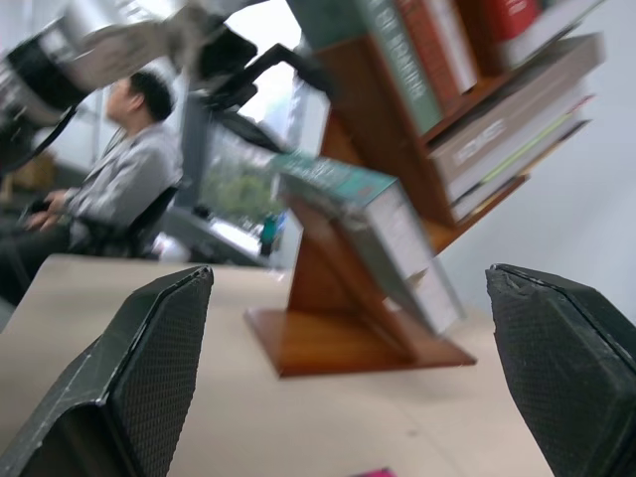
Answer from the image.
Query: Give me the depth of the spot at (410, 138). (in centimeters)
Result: Close to 40.8 cm.
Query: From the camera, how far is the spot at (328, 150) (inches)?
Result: Roughly 21.5 in from the viewpoint.
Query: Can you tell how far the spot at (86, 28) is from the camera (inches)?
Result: About 12.0 in.
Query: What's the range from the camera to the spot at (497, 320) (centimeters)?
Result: 9.5 cm from the camera.
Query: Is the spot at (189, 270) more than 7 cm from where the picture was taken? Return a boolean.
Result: True
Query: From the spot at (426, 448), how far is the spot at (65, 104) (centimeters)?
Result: Best guess: 43.6 cm.
